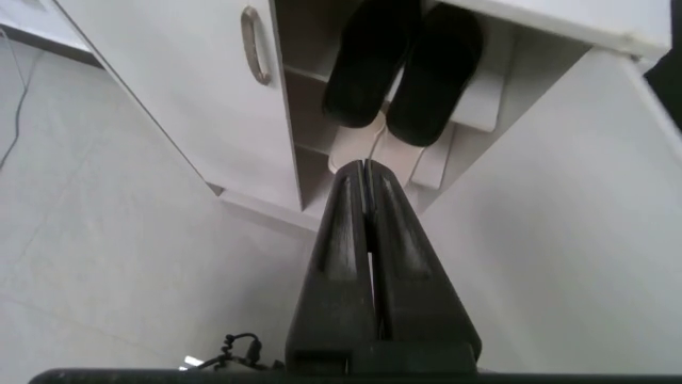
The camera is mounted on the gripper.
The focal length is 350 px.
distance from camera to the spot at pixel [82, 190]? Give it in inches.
40.7 in
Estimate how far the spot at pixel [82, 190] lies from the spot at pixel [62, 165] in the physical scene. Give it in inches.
4.6 in
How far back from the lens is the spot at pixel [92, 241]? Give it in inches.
38.9 in
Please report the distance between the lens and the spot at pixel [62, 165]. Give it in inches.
41.9 in
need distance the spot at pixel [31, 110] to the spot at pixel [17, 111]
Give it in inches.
1.8 in
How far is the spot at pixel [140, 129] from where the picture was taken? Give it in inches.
43.1 in
